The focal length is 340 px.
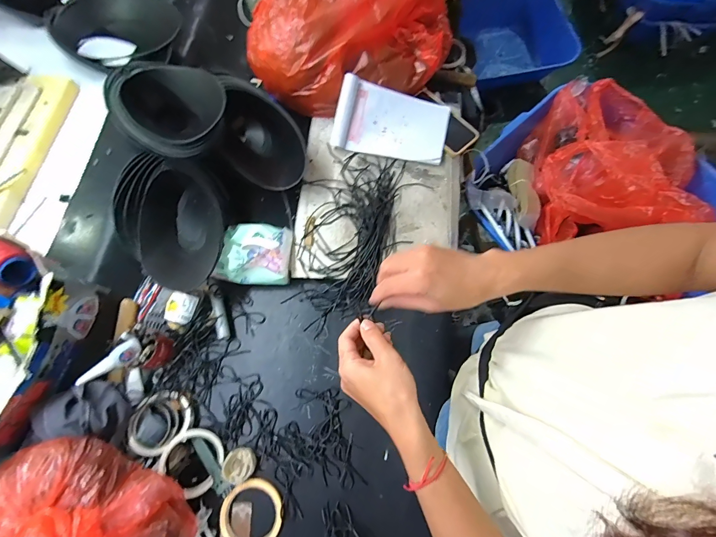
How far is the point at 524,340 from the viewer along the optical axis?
1.212ft

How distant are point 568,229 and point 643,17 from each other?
4.652 feet

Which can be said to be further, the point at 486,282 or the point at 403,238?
the point at 403,238

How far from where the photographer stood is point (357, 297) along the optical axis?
2.039ft

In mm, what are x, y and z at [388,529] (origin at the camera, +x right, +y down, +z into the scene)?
(48, 408, 526)

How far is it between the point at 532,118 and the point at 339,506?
93.6 centimetres

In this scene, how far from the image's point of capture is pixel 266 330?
61.8 cm

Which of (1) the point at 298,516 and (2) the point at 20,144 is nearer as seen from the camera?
(1) the point at 298,516

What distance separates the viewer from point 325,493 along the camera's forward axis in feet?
1.764

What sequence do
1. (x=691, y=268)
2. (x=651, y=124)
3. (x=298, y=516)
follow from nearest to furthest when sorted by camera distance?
(x=691, y=268) → (x=298, y=516) → (x=651, y=124)

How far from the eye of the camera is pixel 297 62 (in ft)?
1.999

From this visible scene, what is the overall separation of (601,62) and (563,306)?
1.818 meters

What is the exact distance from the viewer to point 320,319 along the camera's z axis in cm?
62.2

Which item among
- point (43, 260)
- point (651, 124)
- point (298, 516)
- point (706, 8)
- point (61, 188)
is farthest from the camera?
point (706, 8)

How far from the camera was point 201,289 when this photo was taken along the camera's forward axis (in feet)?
2.083

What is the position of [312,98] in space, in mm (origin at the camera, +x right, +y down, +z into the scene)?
(-90, -340, 672)

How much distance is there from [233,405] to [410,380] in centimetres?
38.5

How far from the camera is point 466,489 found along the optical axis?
1.003ft

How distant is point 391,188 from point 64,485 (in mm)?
637

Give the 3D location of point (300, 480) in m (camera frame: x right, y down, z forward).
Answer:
(-0.093, 0.341, 0.543)

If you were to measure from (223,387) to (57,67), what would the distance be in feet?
2.547

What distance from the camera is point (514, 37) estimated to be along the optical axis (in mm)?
1671
